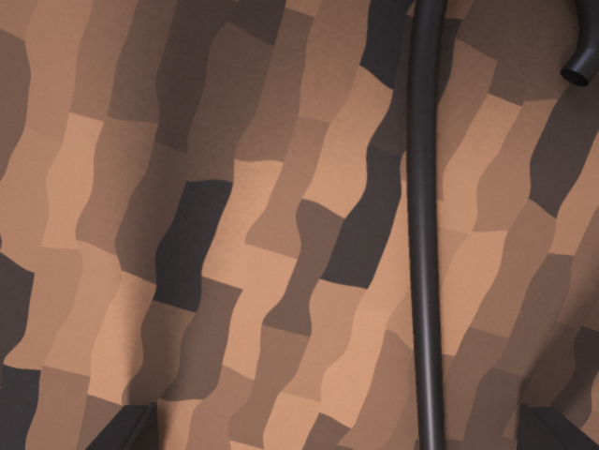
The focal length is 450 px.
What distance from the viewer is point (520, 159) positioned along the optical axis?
11.0 cm

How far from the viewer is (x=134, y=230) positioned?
11.1 cm

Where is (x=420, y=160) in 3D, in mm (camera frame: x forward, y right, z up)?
(103, 27, 14)

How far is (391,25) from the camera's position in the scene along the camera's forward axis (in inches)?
4.05

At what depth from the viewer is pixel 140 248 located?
11.2cm

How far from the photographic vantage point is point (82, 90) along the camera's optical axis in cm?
10.4

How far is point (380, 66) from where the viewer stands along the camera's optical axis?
105 mm

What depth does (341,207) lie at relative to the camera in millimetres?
111

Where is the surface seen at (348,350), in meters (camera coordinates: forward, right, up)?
(0.118, 0.013, -0.033)

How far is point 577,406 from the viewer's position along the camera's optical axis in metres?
0.123

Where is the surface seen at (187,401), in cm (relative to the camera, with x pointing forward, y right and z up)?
(12.0, -3.0, -4.7)

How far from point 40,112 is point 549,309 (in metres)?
0.134

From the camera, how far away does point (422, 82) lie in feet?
0.325
